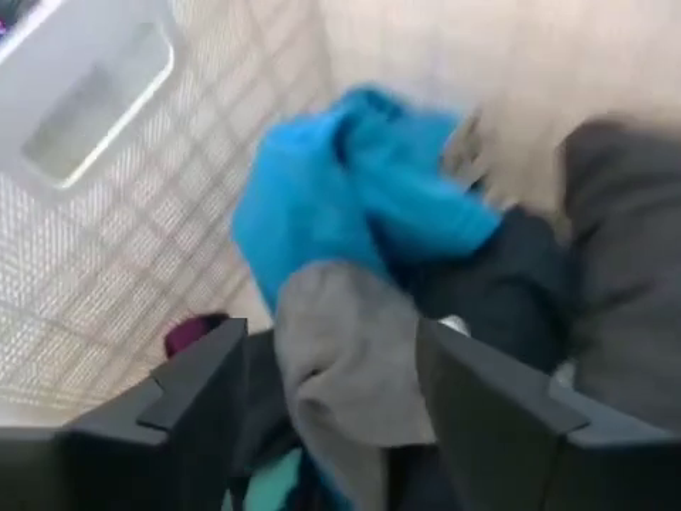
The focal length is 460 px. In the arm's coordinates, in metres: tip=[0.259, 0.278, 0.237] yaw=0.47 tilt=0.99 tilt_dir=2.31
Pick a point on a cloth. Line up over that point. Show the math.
Cloth: at (348, 199)
Going straight down, the gripper lands at: (400, 415)
Offset right in the image ≈ -0.005 m
Offset up in the image ≈ 0.082 m
Image right, in the arm's axes = (cos(yaw), sin(yaw)) = (cos(0.47), sin(0.47)) = (0.892, 0.453)
Image up, in the arm's axes = (-sin(yaw), cos(yaw)) = (-0.453, 0.892)
Move = offset right * image right + offset up * image up = -0.005 * (0.892, 0.453) + 0.082 * (-0.453, 0.892) = (-0.042, 0.071) m
New position = tip + move = (0.259, 0.278) + (-0.042, 0.071) = (0.217, 0.349) m
Distance to move = sqrt((-0.042)^2 + 0.071^2) = 0.082 m
Lined up to begin with (within 0.02 m)? 0.082 >= 0.02, so no
